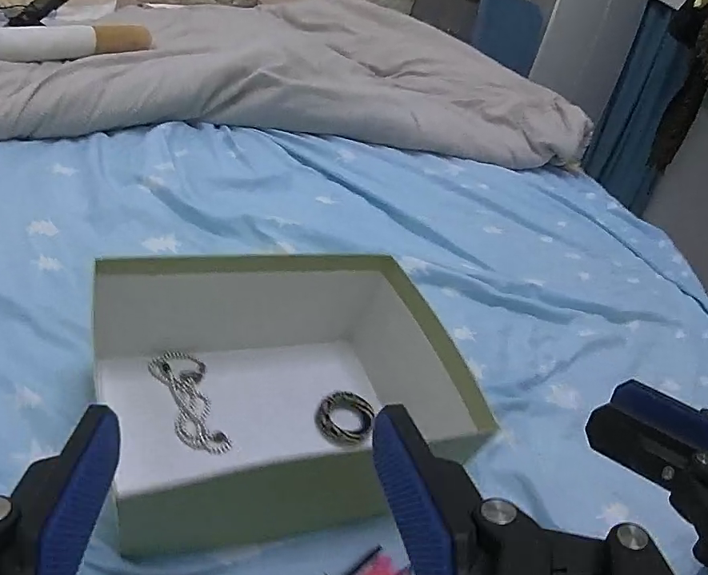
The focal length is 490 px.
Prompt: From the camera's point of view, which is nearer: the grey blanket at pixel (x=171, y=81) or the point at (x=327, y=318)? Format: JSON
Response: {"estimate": "point at (x=327, y=318)"}

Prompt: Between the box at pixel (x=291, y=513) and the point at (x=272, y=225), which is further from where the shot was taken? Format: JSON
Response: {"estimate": "point at (x=272, y=225)"}

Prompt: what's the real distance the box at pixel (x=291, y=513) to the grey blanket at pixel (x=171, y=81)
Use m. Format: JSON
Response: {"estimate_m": 0.627}

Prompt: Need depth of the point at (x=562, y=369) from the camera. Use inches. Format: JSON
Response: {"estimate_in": 21.6}

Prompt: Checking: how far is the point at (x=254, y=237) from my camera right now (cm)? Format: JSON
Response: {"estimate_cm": 54.2}

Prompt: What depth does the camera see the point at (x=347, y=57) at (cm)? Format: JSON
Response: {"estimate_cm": 109.6}

